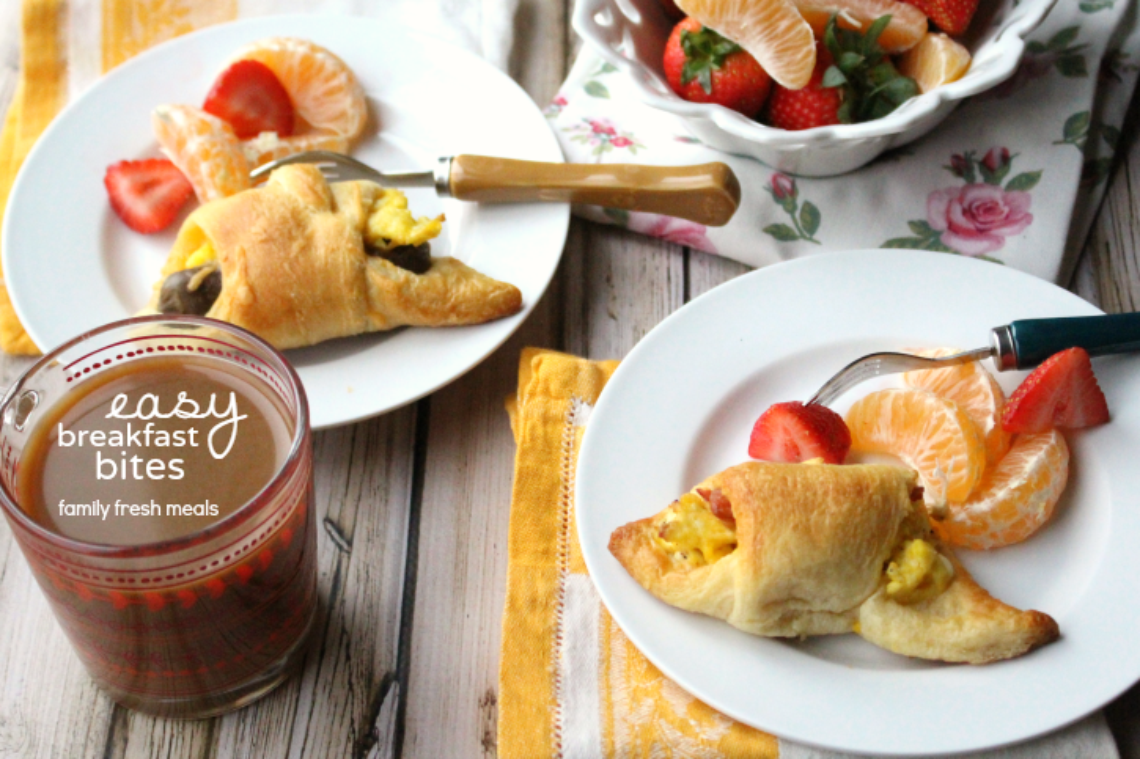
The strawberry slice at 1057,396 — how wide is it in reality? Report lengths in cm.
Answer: 2.2
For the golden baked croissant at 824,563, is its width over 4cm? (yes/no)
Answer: yes
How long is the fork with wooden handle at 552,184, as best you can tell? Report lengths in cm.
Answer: 18.2
